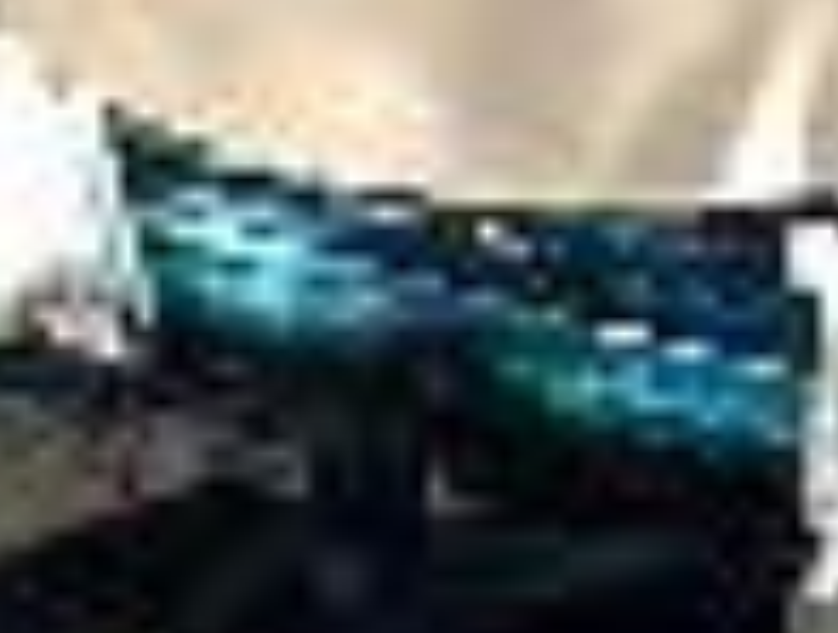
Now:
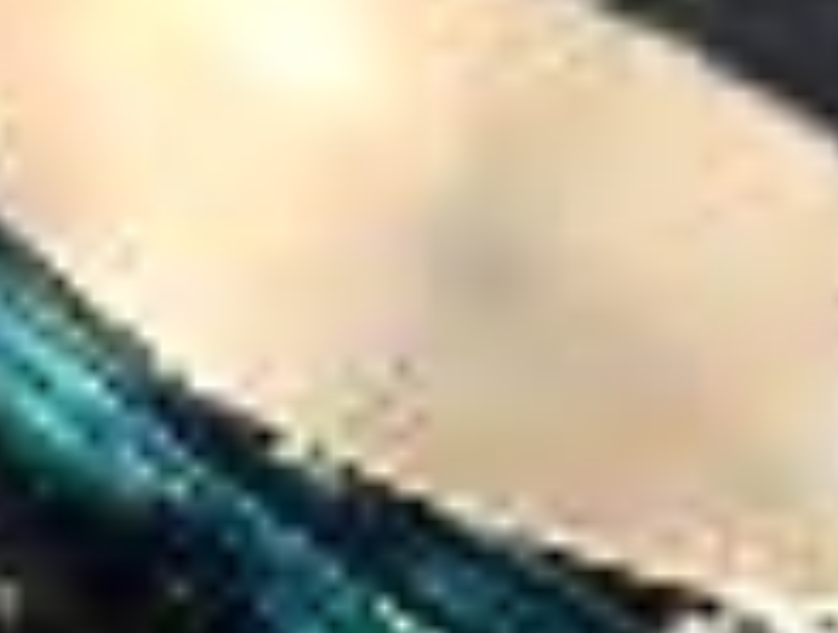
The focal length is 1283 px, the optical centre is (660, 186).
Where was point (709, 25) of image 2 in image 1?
moved
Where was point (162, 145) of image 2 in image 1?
[326, 27]
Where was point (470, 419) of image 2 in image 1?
[632, 133]
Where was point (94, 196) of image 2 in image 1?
[283, 88]
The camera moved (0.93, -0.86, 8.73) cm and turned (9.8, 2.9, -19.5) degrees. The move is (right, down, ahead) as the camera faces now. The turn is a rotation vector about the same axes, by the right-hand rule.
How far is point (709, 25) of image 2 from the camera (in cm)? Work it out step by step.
Same point in image 1: it moved, so can't triangulate
Estimated depth ≈ 19.9 cm
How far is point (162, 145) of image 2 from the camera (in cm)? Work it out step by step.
Same point in image 1: (326, 27)
Lens distortion: too large to triangulate
Estimated depth ≈ 29.7 cm
